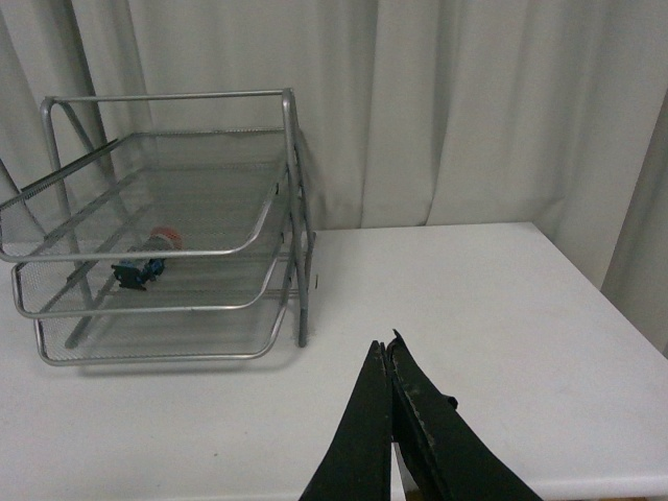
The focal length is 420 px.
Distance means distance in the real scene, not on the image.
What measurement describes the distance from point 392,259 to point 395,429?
576 mm

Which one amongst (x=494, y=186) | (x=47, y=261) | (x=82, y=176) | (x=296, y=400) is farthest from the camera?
(x=494, y=186)

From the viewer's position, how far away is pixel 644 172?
62.8cm

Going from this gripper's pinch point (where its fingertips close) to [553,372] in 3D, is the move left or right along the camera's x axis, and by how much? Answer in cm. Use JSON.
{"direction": "right", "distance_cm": 23.0}

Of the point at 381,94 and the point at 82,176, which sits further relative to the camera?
the point at 381,94

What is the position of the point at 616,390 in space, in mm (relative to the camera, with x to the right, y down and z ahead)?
(289, 139, 422)

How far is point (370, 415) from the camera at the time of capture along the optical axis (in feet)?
0.24

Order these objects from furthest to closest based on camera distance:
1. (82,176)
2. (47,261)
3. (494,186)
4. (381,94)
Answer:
(494,186) → (381,94) → (82,176) → (47,261)

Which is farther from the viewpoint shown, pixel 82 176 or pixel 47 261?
pixel 82 176

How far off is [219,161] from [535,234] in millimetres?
542

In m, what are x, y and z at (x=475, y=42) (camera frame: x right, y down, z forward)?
(0.195, -0.296, 0.572)

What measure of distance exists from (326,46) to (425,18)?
5.49 inches

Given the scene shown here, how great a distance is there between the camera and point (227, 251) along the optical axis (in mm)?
357

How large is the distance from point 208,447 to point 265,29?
0.52 metres

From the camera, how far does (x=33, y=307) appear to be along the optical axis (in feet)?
1.39

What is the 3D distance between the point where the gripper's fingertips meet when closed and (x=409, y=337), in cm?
41.5

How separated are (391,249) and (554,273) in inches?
9.59

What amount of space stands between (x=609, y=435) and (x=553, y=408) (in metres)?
0.05

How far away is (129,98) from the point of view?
0.58 m

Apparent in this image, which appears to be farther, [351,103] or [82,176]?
[351,103]

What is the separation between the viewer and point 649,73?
548 mm

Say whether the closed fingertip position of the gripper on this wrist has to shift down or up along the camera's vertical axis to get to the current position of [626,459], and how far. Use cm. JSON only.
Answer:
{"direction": "down", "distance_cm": 15.5}

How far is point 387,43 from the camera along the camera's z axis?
0.57m

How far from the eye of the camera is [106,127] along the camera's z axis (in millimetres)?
633

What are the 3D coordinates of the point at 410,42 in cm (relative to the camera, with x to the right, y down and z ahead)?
(10.6, -29.7, 57.4)

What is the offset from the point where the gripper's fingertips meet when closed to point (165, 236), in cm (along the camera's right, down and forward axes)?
(-17.3, -4.1, 30.4)

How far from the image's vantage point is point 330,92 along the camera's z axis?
614 mm
